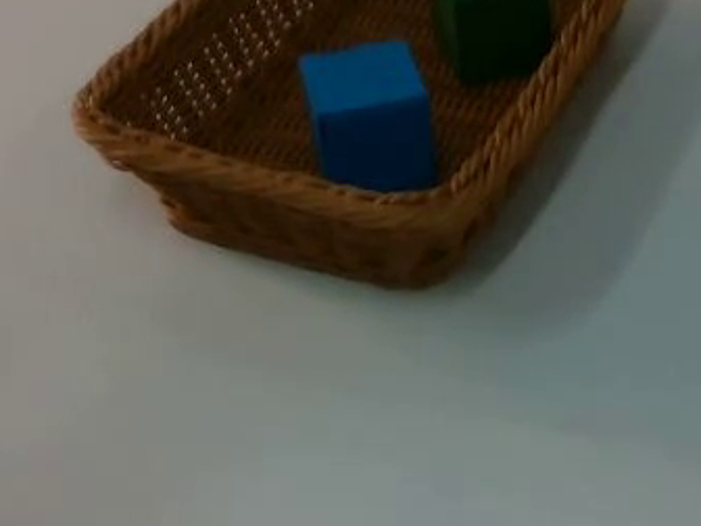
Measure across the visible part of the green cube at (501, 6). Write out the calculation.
Actual size ≈ 5.9 cm
Edge pixels: (433, 15), (549, 1)
Size in pixels = √((549 - 433)² + (15 - 1)²) = 117 px
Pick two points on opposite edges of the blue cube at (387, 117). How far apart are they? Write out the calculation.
Actual size ≈ 5.1 cm
Edge pixels: (314, 131), (429, 110)
Size in pixels = √((429 - 314)² + (131 - 110)²) = 117 px
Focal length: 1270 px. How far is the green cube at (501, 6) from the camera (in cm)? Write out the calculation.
Distance from the camera = focal length · actual size / size in pixels = 1270 · 5.9 / 117 = 64.0 cm
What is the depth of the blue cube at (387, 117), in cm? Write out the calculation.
Distance from the camera = focal length · actual size / size in pixels = 1270 · 5.1 / 117 = 55.4 cm
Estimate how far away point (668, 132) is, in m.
0.638
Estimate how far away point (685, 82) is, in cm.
66.6
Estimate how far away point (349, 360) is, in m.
0.541
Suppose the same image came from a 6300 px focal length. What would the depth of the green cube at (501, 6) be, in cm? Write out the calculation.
Distance from the camera = focal length · actual size / size in pixels = 6300 · 5.9 / 117 = 317.7 cm
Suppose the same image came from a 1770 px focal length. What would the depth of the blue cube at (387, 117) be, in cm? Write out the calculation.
Distance from the camera = focal length · actual size / size in pixels = 1770 · 5.1 / 117 = 77.2 cm
